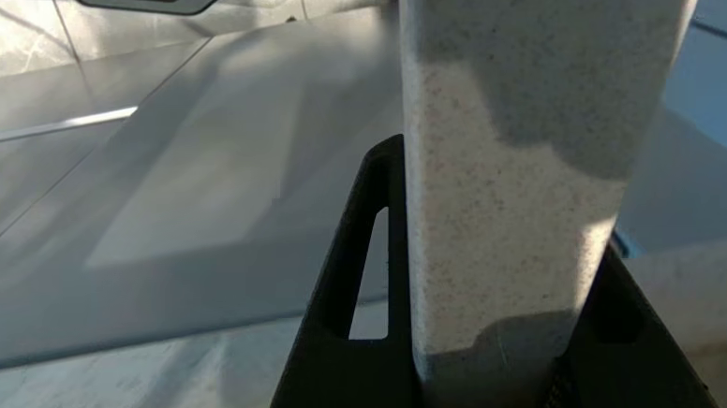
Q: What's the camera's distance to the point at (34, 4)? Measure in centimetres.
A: I'd estimate 87.2 cm.
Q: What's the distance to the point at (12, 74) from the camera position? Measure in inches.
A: Looks like 34.3 in.
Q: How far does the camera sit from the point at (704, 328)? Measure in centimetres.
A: That's 14.1 cm.
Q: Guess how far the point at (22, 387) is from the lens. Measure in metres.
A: Close to 0.184 m.
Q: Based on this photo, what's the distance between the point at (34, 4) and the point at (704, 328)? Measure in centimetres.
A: I get 96.9 cm.
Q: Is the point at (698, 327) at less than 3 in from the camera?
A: No
